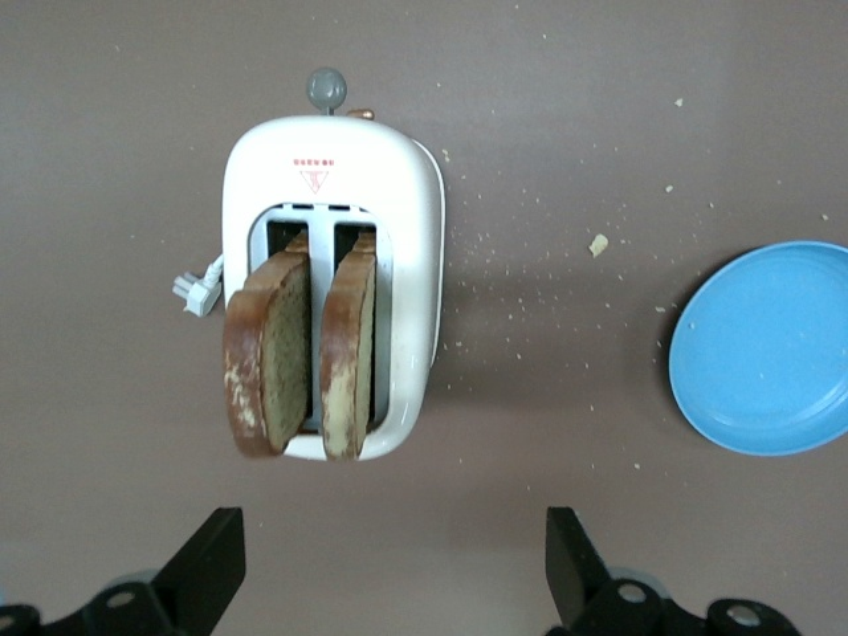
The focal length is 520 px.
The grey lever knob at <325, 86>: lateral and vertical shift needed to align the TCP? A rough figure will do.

Translate 2 inches left and 7 inches up.

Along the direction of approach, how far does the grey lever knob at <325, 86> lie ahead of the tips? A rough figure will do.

Estimated 6 inches.

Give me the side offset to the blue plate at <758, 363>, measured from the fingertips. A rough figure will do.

12 inches right, approximately.

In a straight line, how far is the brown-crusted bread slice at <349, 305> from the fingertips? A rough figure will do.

Estimated at 5 inches.

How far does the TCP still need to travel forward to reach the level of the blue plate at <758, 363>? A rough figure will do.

Around 12 inches to go.

